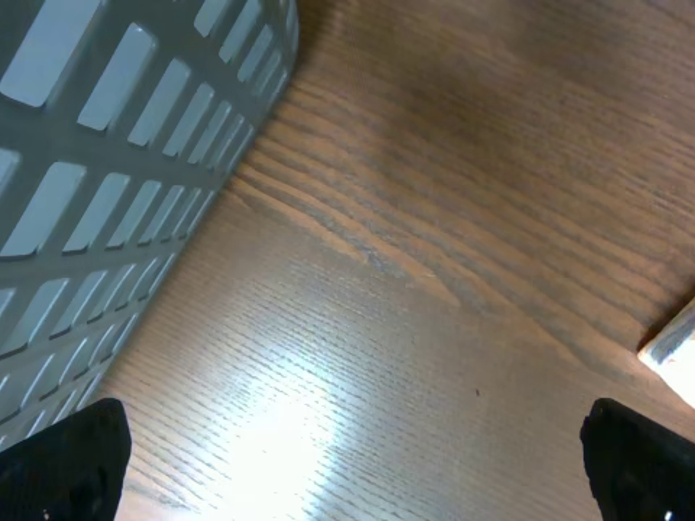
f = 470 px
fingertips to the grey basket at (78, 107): 90 mm
